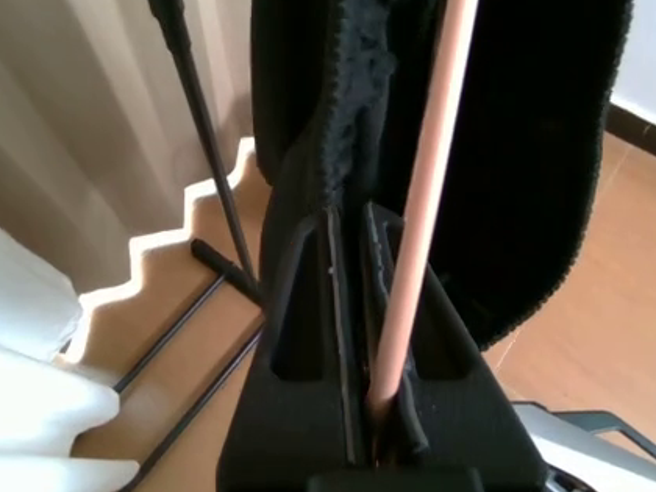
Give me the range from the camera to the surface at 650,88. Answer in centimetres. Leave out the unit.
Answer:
130.6
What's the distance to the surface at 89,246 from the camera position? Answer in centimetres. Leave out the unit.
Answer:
100.4
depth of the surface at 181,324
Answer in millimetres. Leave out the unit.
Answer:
1189
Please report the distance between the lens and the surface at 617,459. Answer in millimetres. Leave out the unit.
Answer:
786
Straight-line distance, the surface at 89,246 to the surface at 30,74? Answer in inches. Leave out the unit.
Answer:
14.3
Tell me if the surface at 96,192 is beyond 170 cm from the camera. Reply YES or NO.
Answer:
NO
